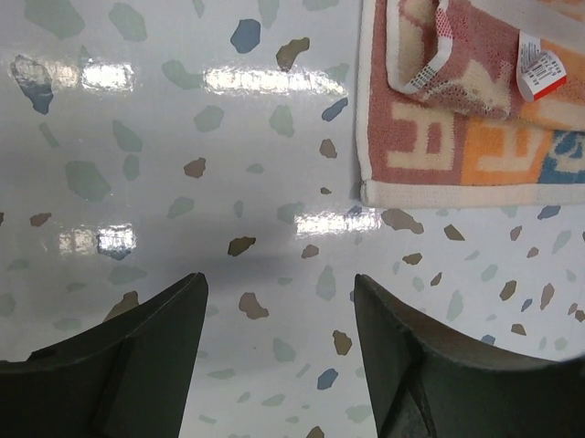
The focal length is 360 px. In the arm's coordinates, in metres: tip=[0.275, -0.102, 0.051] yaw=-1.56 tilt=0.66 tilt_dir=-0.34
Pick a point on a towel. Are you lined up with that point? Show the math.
Towel: at (437, 157)
Where the gripper would land if it went straight down: (261, 251)
Error right in the image: about 0.100 m
Error up in the image: about 0.048 m
Image right, in the arm's axes = (cos(yaw), sin(yaw)) = (cos(-1.56), sin(-1.56)) = (0.011, -1.000)
Image up, in the arm's axes = (-sin(yaw), cos(yaw)) = (1.000, 0.011)
Move = error right * image right + error up * image up = 0.100 * (0.011, -1.000) + 0.048 * (1.000, 0.011) = (0.049, -0.099) m
New position = tip + move = (0.275, -0.102) + (0.049, -0.099) = (0.324, -0.201) m
Length of the move = sqrt(0.049^2 + (-0.099)^2) = 0.110 m
Lined up (within 0.02 m)? 0.110 >= 0.02, so no
